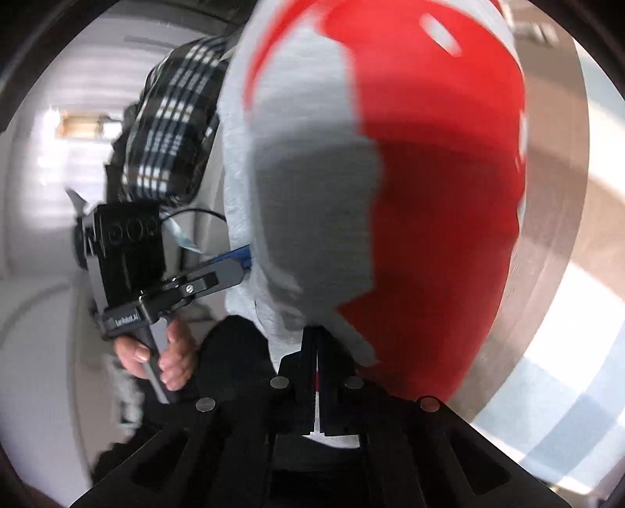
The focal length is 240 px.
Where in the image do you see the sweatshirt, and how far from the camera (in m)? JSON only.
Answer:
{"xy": [312, 218], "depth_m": 0.109}

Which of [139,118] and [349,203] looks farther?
[139,118]

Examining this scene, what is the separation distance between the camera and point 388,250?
0.105 metres

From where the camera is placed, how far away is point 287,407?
7.2cm

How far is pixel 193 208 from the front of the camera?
0.875ft

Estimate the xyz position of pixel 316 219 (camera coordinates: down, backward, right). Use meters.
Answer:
(-0.023, -0.109, -0.002)

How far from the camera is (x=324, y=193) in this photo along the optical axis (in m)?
0.104

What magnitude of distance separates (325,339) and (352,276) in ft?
0.106

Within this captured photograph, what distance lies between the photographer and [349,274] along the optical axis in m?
0.113

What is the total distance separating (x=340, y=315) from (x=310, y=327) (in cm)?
1.7

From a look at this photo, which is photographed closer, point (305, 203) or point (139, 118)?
point (305, 203)

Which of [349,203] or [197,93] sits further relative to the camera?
[197,93]

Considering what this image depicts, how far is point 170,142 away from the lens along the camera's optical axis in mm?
214

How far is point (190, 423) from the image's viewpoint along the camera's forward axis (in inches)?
2.13

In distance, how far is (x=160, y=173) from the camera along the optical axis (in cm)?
22.4

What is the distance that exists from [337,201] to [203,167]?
0.233m

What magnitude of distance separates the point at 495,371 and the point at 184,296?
197 millimetres

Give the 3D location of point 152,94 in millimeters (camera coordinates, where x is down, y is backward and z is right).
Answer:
(-209, -177, -201)
